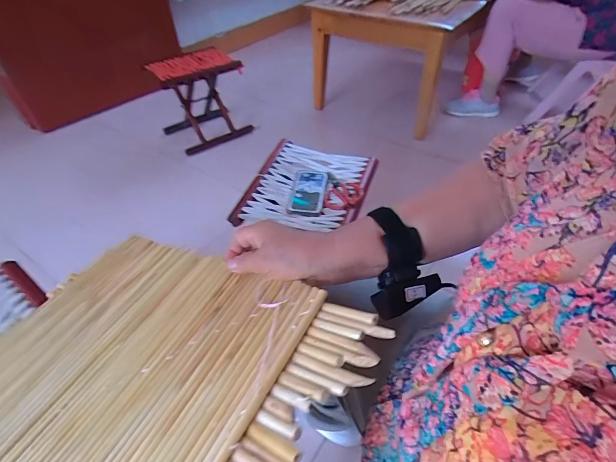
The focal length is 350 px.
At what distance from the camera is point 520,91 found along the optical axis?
5.895 feet

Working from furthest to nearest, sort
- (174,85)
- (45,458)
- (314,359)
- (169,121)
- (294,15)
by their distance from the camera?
(294,15) → (169,121) → (174,85) → (45,458) → (314,359)

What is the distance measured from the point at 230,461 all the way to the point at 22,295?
0.59 metres

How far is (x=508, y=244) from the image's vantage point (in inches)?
8.69

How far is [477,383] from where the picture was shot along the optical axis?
0.17 m

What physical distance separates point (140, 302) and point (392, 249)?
0.985 feet

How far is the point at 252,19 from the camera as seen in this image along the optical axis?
7.339 feet

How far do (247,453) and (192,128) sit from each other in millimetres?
1607

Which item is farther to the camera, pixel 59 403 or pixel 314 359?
pixel 59 403

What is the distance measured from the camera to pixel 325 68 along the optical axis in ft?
5.48

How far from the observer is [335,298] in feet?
1.22

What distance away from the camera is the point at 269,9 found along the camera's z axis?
232.2 cm

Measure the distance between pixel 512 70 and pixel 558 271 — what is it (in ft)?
6.59

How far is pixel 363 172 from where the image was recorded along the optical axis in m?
0.88

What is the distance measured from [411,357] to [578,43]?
1643 millimetres

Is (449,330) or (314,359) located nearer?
(449,330)

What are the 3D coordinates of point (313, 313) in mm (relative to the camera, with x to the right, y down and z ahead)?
(5, 71, 306)

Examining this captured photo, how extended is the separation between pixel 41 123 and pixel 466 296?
7.156 ft

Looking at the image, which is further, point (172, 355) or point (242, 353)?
point (172, 355)

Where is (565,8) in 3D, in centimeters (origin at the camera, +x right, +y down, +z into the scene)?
(95.4, -82.6, 128.6)

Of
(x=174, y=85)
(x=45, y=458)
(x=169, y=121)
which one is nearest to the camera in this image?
(x=45, y=458)

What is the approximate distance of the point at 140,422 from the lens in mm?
300

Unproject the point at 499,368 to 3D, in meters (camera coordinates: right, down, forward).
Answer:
(0.091, 0.065, 0.166)
